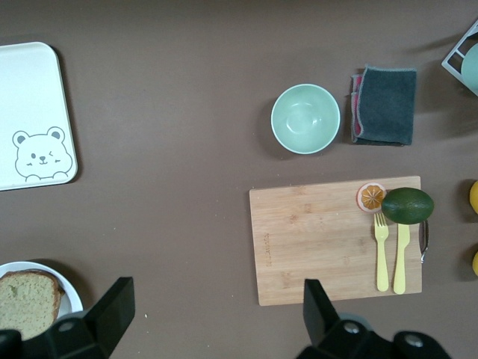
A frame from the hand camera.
what sideways move puts the gripper in line with the wooden cutting board located at (x=312, y=232)? Answer: right by 6.1 inches
How far is the wooden cutting board located at (x=312, y=232) beyond where the jaws currently end, along the gripper axis? Answer: 15.4 inches
